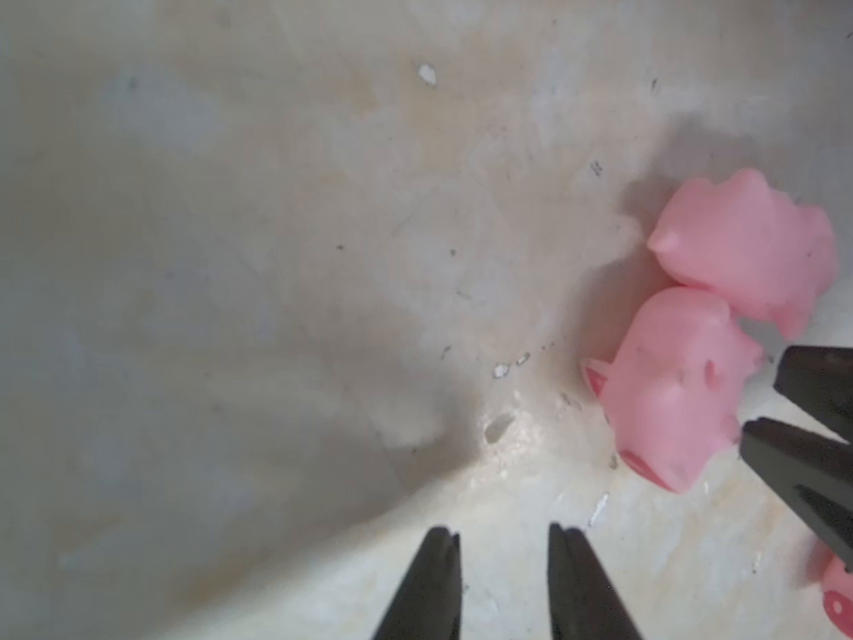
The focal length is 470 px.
**Q: lateral offset of the pink pig located at (741, 245) from the end effector's fingertips.**
Right 5.5 centimeters.

**How far ahead of your fingertips is the pink pig located at (741, 245), counting only the way the gripper faces?**
3.1 centimeters.

